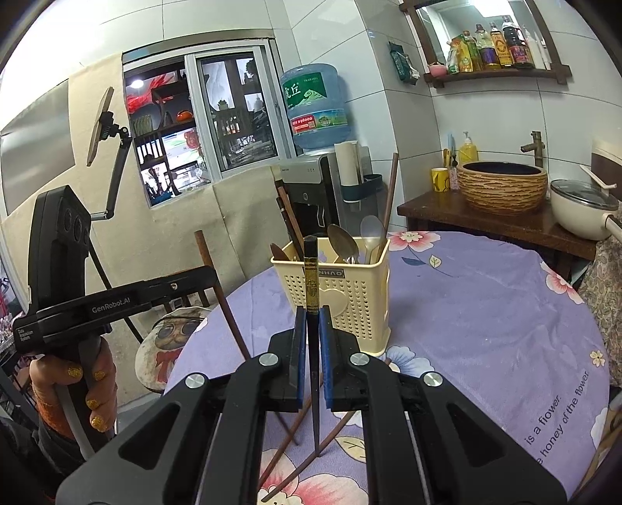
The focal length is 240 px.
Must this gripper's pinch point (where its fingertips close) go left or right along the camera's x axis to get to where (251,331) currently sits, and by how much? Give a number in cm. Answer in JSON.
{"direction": "left", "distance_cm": 11.1}

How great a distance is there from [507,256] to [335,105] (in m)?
0.841

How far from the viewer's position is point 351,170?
33.46 inches

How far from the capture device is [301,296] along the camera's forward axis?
314 mm

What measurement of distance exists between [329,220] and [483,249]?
0.623m

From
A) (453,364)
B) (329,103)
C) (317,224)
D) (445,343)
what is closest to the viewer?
(453,364)

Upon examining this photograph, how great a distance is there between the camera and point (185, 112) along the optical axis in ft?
3.151

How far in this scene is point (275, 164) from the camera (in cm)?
112.4

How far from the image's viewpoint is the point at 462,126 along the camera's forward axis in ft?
2.870

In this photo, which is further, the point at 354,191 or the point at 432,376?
the point at 354,191

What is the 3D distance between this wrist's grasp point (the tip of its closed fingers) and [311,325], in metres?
0.016

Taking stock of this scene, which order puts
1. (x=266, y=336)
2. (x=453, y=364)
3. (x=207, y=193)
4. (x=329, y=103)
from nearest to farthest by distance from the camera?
(x=453, y=364) → (x=266, y=336) → (x=329, y=103) → (x=207, y=193)

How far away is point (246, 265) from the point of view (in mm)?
1154

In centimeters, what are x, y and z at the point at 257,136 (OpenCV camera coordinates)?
(-27.4, -59.2, 112.1)

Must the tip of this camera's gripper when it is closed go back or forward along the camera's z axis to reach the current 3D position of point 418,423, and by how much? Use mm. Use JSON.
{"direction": "back", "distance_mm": 74}

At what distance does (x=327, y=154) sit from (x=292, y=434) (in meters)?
0.885

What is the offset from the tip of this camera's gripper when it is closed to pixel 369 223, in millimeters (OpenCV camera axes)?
(72, -70, 161)

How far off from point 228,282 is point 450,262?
97.4 cm

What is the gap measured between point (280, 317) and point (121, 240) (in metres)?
0.855

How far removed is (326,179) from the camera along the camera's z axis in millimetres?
897

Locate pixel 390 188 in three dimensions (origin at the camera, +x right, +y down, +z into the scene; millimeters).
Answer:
(99, -78, 279)

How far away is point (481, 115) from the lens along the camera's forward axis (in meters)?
0.764

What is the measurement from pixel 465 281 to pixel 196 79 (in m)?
1.268

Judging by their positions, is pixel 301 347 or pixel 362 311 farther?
pixel 362 311

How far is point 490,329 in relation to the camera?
0.883 ft

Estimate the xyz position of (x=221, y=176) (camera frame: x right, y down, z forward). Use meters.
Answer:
(-0.416, -0.346, 1.019)

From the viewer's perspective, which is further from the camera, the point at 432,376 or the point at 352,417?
the point at 352,417
